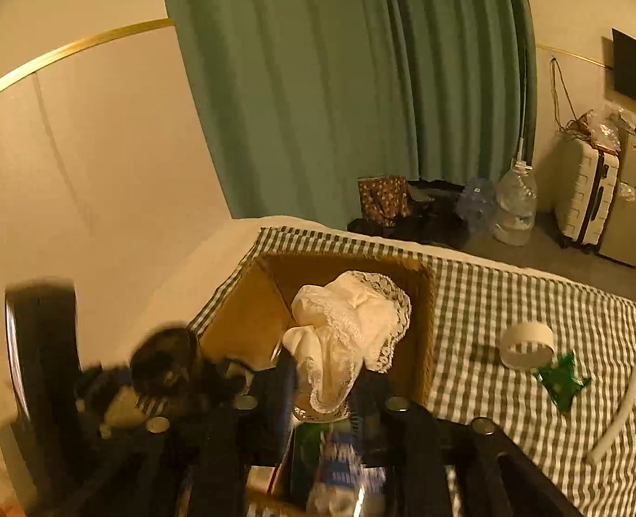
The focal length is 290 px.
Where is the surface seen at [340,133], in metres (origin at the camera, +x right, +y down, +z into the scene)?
(0.092, -0.518, 1.111)

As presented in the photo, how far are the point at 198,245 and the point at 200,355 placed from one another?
1.620 ft

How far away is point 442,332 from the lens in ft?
1.188

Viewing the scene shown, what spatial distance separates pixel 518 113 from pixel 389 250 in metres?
1.569

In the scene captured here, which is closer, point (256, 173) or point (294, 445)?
point (294, 445)

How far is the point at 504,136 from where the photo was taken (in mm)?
1393

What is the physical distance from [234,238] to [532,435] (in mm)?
649

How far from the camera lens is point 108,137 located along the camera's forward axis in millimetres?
362

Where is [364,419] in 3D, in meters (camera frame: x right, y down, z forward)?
(0.013, 0.045, 0.071)

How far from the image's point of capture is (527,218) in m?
1.153

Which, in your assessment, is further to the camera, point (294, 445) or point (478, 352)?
point (478, 352)

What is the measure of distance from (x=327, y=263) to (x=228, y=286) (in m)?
0.266

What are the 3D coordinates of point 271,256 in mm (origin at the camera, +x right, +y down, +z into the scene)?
(-57, -2, 351)

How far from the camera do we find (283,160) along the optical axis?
0.864m

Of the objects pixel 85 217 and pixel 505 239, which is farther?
pixel 505 239

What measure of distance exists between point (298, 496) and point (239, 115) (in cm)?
78.9

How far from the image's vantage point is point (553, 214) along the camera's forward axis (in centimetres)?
137.9

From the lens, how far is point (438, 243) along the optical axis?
132.2 centimetres

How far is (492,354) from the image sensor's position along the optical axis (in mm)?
318

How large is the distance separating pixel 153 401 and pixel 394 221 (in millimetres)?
1459

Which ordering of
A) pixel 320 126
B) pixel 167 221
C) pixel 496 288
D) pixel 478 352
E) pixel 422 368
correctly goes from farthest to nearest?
pixel 320 126 → pixel 167 221 → pixel 496 288 → pixel 478 352 → pixel 422 368

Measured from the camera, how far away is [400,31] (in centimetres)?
127.1

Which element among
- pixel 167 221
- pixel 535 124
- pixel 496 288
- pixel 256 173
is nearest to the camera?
pixel 496 288
